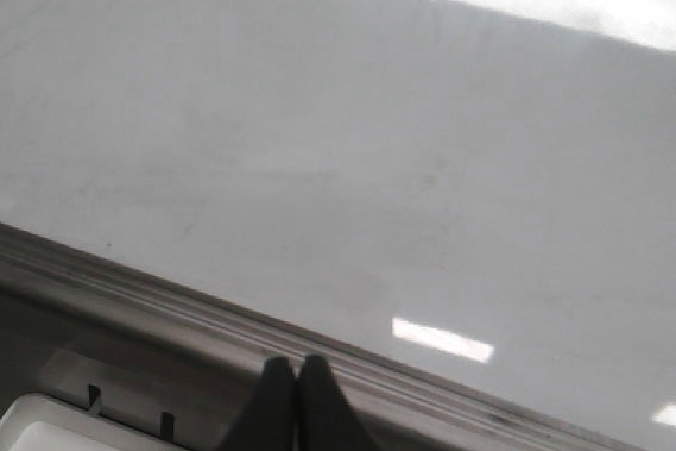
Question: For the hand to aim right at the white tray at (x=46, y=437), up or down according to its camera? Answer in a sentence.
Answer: Per the wrist feed, pointing the jaws at the white tray at (x=46, y=437) needs a move down.

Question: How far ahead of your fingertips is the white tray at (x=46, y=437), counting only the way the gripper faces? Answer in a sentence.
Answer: Along where the gripper points, the separation between its tips and the white tray at (x=46, y=437) is 15.3 cm.

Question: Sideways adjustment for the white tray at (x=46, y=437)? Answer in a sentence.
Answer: The side offset from the fingertips to the white tray at (x=46, y=437) works out to 13.0 cm to the left.

